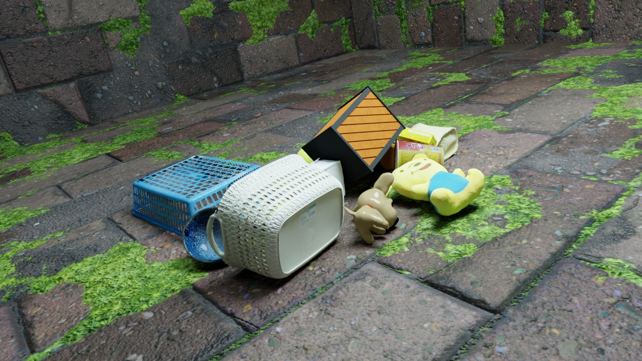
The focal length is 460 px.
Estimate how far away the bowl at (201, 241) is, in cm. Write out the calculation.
Opposite edges: (208, 207), (208, 262)
True size ~ 11.1 cm
Size in the image = 262 - 207 = 55 px
Distance = focal length * true size / size in the image = 460 * 11.1 / 55 = 92.8 cm
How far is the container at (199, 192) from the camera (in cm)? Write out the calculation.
Opposite edges: (131, 212), (259, 167)
True size ~ 34.2 cm
Size in the image = sqrt((259 - 131)**2 + (212 - 167)**2) = 136 px
Distance = focal length * true size / size in the image = 460 * 34.2 / 136 = 115.7 cm
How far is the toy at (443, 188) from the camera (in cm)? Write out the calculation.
Opposite edges: (391, 172), (477, 197)
True size ~ 18.9 cm
Size in the image = sqrt((477 - 391)**2 + (197 - 172)**2) = 90 px
Distance = focal length * true size / size in the image = 460 * 18.9 / 90 = 96.6 cm
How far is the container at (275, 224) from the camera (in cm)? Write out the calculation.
Opposite edges: (224, 261), (332, 174)
True size ~ 25.6 cm
Size in the image = sqrt((332 - 224)**2 + (261 - 174)**2) = 139 px
Distance = focal length * true size / size in the image = 460 * 25.6 / 139 = 84.7 cm
